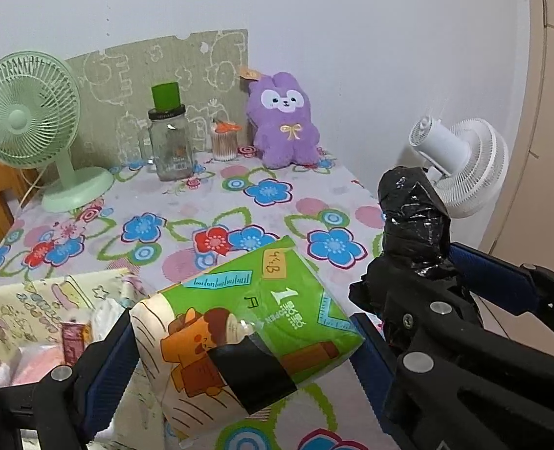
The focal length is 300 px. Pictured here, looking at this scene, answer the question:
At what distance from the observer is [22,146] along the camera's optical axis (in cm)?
35.1

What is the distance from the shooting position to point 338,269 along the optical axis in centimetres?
36.7

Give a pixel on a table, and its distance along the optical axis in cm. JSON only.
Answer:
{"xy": [163, 253], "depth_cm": 38.7}

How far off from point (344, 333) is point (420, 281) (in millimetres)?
32

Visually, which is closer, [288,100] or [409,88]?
[288,100]

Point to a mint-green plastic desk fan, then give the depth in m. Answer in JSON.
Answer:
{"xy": [28, 121], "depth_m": 0.333}

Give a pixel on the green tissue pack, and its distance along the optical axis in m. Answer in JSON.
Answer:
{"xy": [246, 331], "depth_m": 0.094}

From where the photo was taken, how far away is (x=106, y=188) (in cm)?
54.1

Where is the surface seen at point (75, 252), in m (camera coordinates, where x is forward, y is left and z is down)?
(0.383, 0.306, 0.041)

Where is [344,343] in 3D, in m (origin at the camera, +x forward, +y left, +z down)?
(0.096, -0.024, 0.040)

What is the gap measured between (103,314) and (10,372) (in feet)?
0.493

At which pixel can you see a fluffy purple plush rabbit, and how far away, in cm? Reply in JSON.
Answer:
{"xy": [282, 123], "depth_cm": 57.5}

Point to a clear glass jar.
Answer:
[170,150]

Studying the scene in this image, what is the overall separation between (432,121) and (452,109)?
0.908 ft

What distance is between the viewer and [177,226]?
0.439m

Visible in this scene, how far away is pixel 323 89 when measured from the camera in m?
0.683

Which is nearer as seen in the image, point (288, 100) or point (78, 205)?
point (78, 205)

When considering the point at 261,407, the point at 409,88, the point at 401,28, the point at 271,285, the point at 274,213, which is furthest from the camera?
the point at 409,88

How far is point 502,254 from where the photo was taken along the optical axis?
1.053 meters

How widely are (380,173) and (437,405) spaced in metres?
0.892

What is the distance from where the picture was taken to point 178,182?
1.829ft

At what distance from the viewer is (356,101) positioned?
72.1 cm
